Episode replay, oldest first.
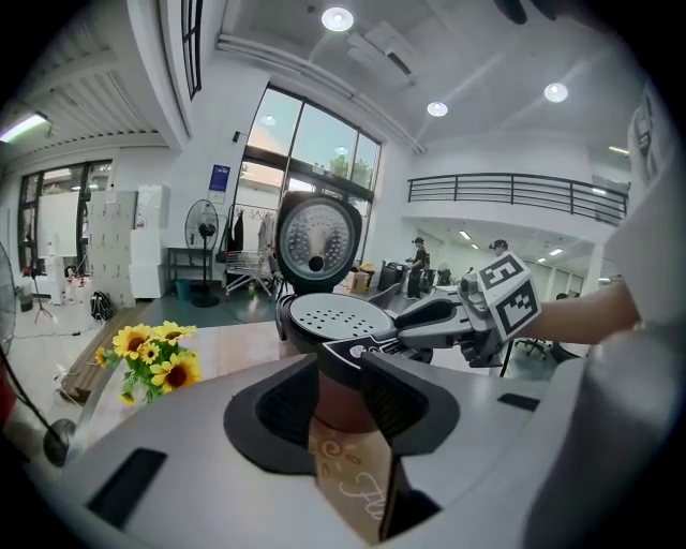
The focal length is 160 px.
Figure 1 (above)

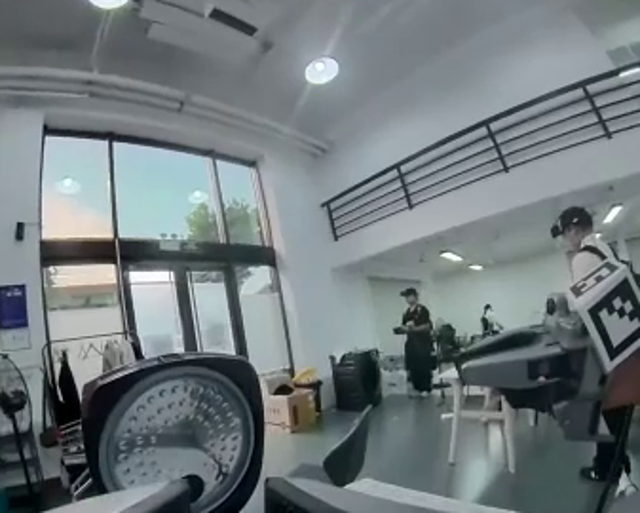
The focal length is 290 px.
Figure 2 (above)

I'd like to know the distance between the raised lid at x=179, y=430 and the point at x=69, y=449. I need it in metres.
2.81

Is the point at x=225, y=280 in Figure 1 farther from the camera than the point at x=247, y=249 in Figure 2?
no

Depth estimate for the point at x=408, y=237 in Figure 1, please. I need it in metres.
5.56

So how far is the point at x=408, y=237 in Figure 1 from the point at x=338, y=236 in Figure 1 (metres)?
5.83

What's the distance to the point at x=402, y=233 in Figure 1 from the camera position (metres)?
5.29

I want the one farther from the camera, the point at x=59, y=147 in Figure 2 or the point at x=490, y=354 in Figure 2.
point at x=59, y=147 in Figure 2

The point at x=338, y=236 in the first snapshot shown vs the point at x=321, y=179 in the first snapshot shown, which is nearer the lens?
point at x=338, y=236 in the first snapshot shown

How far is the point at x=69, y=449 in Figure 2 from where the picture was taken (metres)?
1.54

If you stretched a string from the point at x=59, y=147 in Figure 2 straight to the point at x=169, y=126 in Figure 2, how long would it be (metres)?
1.61

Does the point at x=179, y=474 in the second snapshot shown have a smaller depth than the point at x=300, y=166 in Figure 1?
yes

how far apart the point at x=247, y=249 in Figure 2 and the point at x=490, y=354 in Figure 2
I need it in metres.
4.47

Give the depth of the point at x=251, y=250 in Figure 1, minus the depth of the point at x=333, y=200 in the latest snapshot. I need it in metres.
-2.94

